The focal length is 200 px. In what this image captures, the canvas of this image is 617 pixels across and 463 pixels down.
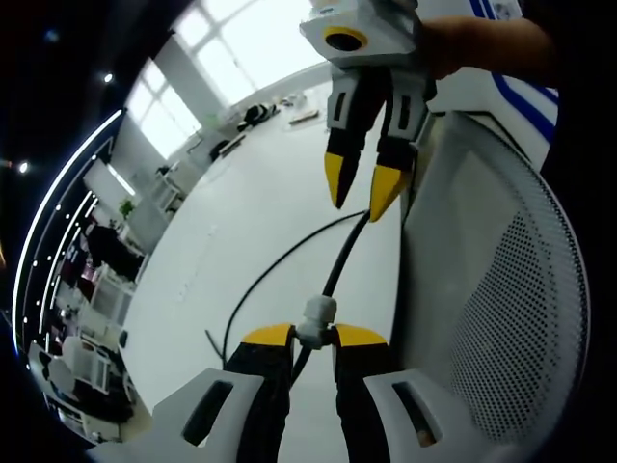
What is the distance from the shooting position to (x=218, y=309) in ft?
1.413

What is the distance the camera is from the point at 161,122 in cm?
250.8

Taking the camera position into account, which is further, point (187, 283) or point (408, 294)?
point (187, 283)

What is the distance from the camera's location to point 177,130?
2636 millimetres

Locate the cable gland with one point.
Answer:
[317, 313]

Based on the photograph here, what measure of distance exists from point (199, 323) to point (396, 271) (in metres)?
0.478

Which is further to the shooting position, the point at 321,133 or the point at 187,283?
the point at 321,133

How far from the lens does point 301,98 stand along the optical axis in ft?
3.978

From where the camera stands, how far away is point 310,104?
3.653 feet

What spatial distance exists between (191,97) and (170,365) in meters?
3.283

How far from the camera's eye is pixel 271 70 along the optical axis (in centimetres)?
181.7

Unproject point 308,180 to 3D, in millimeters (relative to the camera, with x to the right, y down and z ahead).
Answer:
(-8, -150, 572)

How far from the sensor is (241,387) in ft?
0.156

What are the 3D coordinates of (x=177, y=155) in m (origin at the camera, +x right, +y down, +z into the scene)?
(-2.494, -1.439, 3.001)

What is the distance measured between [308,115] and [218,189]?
0.578m

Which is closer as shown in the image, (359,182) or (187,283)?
(359,182)

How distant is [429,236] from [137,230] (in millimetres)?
1790

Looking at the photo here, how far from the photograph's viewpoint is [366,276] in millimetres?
330
